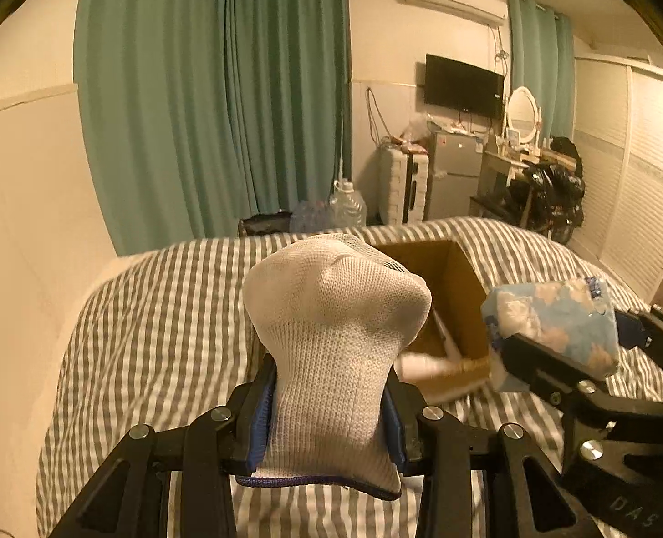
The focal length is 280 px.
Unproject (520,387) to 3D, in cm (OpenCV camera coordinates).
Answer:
(8.3, 5.0, 9.4)

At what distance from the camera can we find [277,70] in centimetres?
170.8

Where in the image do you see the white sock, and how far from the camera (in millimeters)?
(330,342), 86 millimeters

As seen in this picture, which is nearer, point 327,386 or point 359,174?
point 327,386

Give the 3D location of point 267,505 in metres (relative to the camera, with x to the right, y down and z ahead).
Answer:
(-0.053, 0.200, 0.170)

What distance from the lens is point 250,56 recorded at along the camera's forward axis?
1613mm

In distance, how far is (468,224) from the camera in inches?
18.74

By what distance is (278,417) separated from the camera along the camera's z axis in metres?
0.081

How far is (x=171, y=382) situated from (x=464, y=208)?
6.940ft

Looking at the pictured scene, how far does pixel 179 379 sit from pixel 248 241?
252mm

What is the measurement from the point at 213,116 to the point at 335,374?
76.44 inches

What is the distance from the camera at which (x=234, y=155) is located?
6.296ft

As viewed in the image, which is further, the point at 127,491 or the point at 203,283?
the point at 203,283

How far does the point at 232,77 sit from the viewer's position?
163.0 cm

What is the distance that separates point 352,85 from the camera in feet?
5.887

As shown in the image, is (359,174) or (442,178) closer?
(442,178)

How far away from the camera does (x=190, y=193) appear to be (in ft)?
4.200

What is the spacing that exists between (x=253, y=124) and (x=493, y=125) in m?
1.980
